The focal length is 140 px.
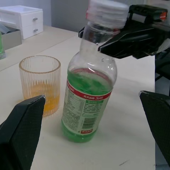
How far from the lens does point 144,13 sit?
0.557 feet

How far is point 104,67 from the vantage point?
0.553ft

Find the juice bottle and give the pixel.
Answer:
[88, 92]

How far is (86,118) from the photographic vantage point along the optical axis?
20.3cm

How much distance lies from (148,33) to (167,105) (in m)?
0.10

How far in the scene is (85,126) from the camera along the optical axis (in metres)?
0.21

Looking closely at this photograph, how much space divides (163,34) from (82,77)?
10.0 cm

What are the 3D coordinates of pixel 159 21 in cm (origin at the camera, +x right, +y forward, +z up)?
(8.8, 16.7, 7.5)

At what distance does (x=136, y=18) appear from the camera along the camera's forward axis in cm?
18.0

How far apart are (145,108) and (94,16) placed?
9.6 centimetres

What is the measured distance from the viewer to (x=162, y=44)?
0.16 meters

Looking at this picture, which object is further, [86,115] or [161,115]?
[86,115]

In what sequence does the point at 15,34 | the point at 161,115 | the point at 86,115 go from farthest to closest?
1. the point at 15,34
2. the point at 86,115
3. the point at 161,115

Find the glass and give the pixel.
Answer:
(39, 85)

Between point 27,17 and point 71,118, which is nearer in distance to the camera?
point 71,118

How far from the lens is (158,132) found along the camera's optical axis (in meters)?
0.08

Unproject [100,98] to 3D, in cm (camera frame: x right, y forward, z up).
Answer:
(2.0, 18.6, -1.8)

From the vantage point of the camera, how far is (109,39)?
14.6 cm

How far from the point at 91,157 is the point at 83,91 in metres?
0.11
